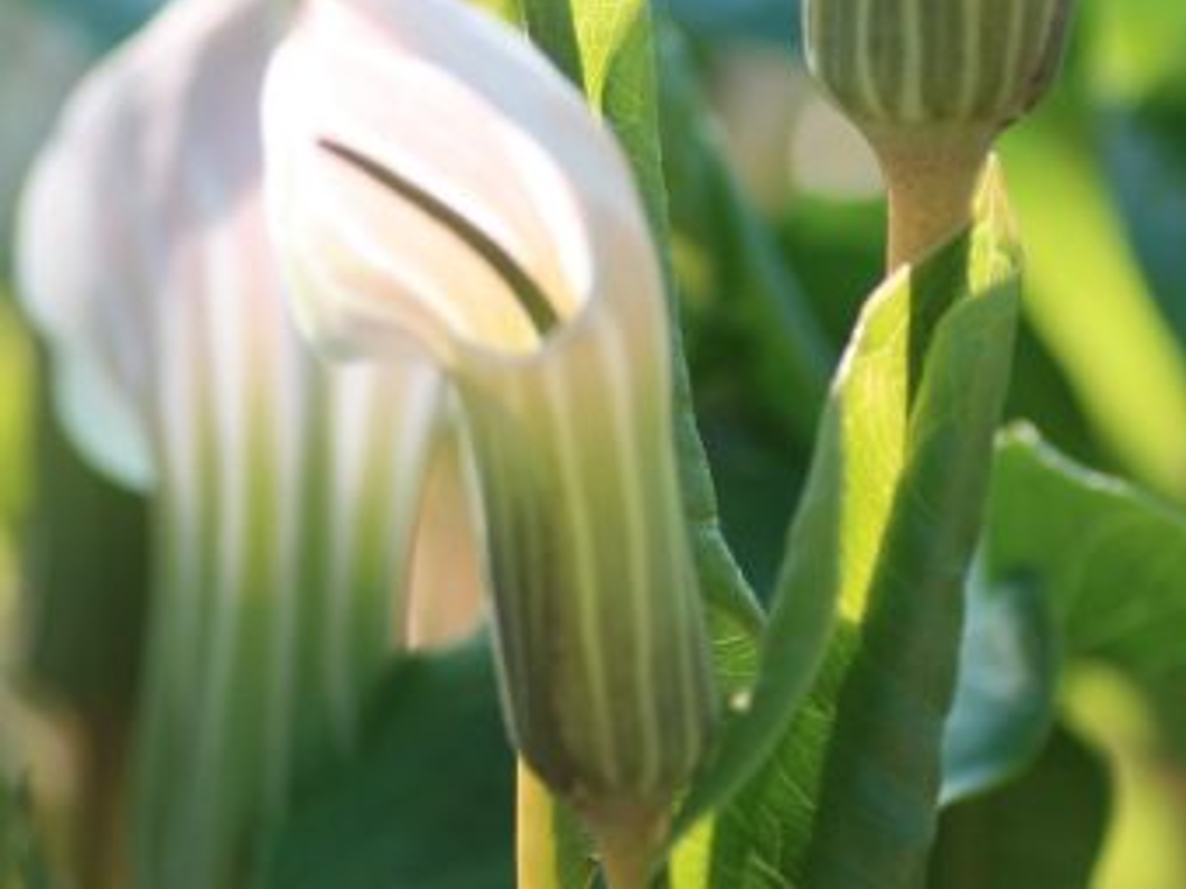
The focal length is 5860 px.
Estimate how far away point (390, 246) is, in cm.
42.8
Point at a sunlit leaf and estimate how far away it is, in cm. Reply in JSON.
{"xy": [876, 593], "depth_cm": 44.4}
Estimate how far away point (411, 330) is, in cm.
42.9
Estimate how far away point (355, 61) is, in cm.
42.3
